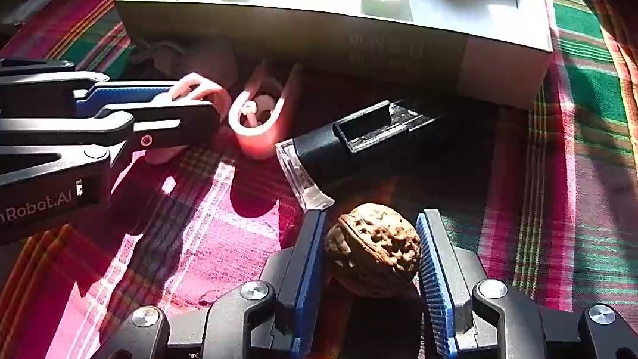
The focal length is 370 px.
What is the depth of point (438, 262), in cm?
9.0
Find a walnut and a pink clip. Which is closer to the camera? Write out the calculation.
Walnut: pixel (372, 248), depth: about 10.1 cm
Pink clip: pixel (260, 117), depth: about 15.0 cm
Depths: 10.1 < 15.0
Answer: walnut
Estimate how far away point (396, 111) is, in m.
0.14
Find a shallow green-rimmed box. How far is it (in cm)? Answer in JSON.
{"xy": [478, 41], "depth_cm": 14.2}
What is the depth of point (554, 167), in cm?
14.4
